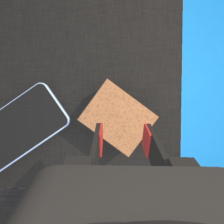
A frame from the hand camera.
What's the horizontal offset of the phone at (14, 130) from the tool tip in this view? It comes to 14.5 cm left.
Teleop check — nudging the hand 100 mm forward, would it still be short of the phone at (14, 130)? no
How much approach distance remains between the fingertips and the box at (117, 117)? 5.4 cm more.
